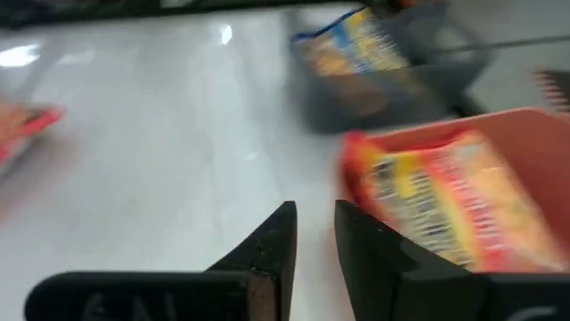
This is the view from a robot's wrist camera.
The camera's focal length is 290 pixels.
How much depth separates the surface at [313, 216] from the surface at [95, 131] in m? -> 0.055 m
How much depth separates the surface at [71, 116] from the surface at [201, 49] in m? -> 0.094 m
How much depth separates the surface at [394, 174] from the surface at [293, 29] in m? -> 0.133 m
What distance separates the surface at [95, 131] from the surface at [71, 116] in m? -> 0.042 m
